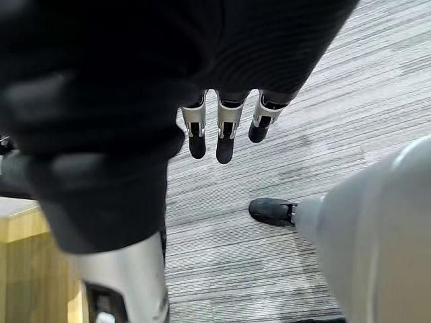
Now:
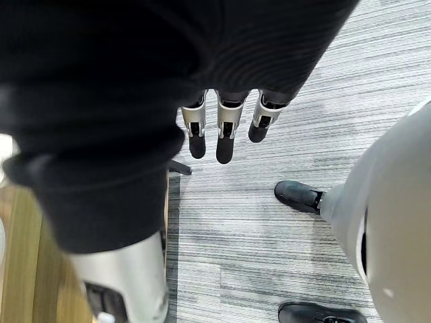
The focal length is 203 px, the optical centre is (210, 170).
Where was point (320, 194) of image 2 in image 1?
[291, 206]
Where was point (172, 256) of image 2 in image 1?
hidden
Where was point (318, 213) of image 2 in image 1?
[293, 225]
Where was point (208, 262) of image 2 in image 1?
[197, 299]
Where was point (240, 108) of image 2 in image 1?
on the gripper
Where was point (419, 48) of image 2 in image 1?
[348, 60]
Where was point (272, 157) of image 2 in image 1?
[240, 177]
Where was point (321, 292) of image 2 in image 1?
[314, 306]
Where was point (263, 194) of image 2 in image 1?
[239, 215]
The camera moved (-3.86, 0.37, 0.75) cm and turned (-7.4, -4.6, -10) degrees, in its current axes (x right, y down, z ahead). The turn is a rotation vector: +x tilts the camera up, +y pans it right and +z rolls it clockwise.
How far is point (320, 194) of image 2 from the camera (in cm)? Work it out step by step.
Match in image 1: (291, 206)
Lens distortion: small
With the camera's turn undone = (291, 206) rotated by (7.4, 4.6, 10) degrees = (303, 195)
Parallax in x = 303 - 320 = -17 px
Pixels from centre = 303 - 210 = 93 px
Depth = (focal length * move right - pixels from centre * move ahead) / parallax = (203 * (-3.86) - 93 * 0.75) / (-17) = (-783.58 - 69.75) / (-17) = -853.33 / (-17) = 50.2 cm
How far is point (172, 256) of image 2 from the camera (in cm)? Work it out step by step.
Match in image 1: hidden, so can't triangulate
Estimated depth: about 66.7 cm
